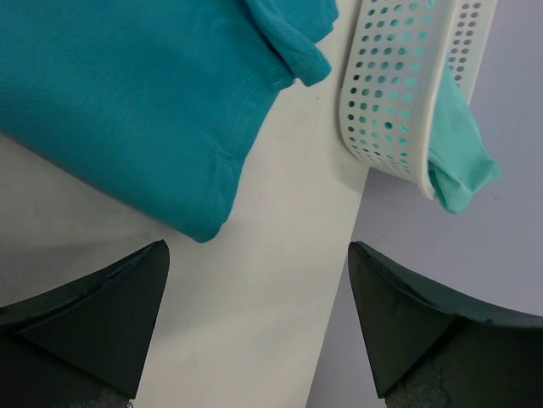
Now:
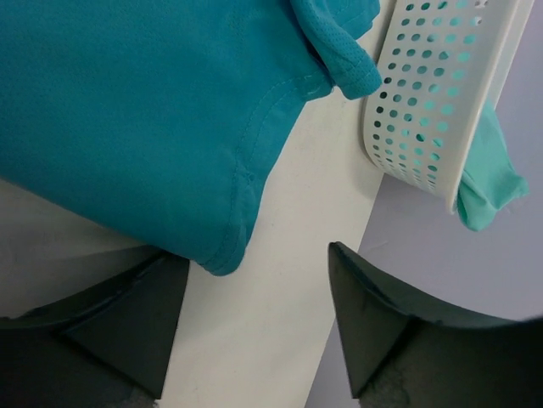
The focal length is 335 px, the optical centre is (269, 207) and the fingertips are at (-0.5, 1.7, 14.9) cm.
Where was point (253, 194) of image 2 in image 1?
[231, 172]
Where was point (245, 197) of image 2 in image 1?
[223, 174]
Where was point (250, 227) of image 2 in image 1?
[229, 200]
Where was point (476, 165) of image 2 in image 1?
[448, 151]
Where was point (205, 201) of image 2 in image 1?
[187, 176]
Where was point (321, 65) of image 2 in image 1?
[279, 58]
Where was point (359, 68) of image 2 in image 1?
[309, 58]
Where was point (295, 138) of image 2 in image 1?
[271, 128]
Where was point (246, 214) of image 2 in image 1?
[225, 189]
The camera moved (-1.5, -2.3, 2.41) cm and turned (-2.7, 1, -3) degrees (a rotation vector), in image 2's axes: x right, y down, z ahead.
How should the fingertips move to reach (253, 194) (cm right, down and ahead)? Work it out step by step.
In image 1: (231, 172)
Lens distortion: small
Corrected for the turn = (231, 172) rotated by (2.7, -1, 3) degrees = (227, 154)
Shift in y = 154 − 194 = -40 px
Pixels from centre = 154 − 207 = -53 px
Depth = (focal length × move down − pixels from centre × move ahead) / shift = (335 × (-2.3) − (-53) × 2.41) / (-40) = (-770.5 − (-127.73)) / (-40) = -642.77 / (-40) = 16.1 cm
Right of the camera = (x − centre x) × depth / focal length = (253 − 269) × 16.1 / 335 = -0.8 cm
Down from the camera = (y − centre y) × depth / focal length = (194 − 207) × 16.1 / 335 = -0.6 cm
From the fingertips = (right, down, depth) − fingertips = (-0.8, -0.6, 16.1) − (-0.5, 1.7, 14.9) = (-0.3, -2.3, 1.2) cm
Between the fingers? no
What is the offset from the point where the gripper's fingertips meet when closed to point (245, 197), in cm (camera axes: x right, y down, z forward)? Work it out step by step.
In image 1: (223, 174)
Lens distortion: small
Corrected for the turn = (223, 174) rotated by (2.7, -1, 3) degrees = (219, 155)
Shift in y = 155 − 197 = -42 px
Pixels from centre = 155 − 207 = -52 px
Depth = (focal length × move down − pixels from centre × move ahead) / shift = (335 × (-2.3) − (-52) × 2.41) / (-42) = (-770.5 − (-125.32)) / (-42) = -645.18 / (-42) = 15.4 cm
Right of the camera = (x − centre x) × depth / focal length = (245 − 269) × 15.4 / 335 = -1.1 cm
Down from the camera = (y − centre y) × depth / focal length = (197 − 207) × 15.4 / 335 = -0.5 cm
From the fingertips = (right, down, depth) − fingertips = (-1.1, -0.5, 15.4) − (-0.5, 1.7, 14.9) = (-0.6, -2.2, 0.5) cm
Between the fingers? no
